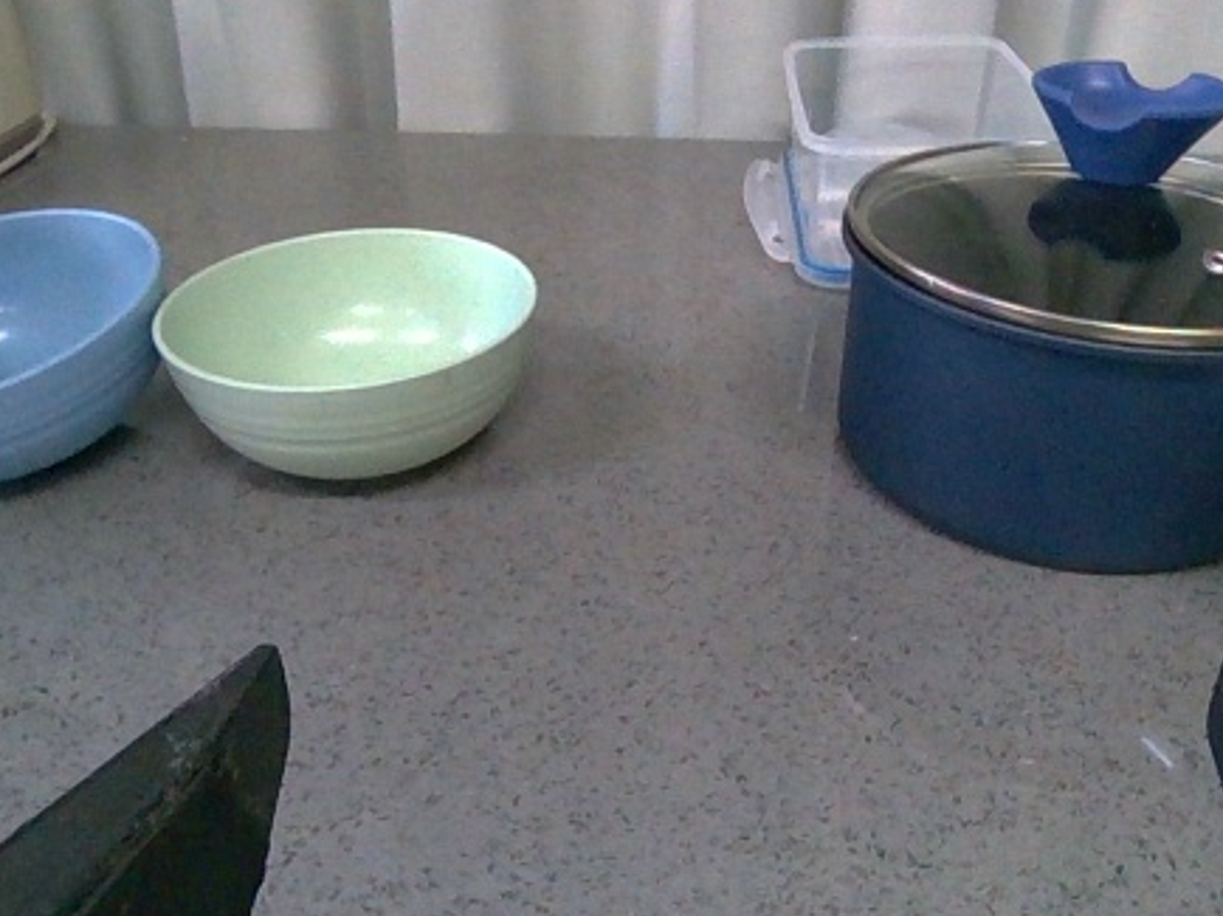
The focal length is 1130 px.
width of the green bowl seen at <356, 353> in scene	4.9 inches.
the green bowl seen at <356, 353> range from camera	18.2 inches.
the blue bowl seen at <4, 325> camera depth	18.4 inches.
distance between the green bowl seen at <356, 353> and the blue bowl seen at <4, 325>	5.9 inches.
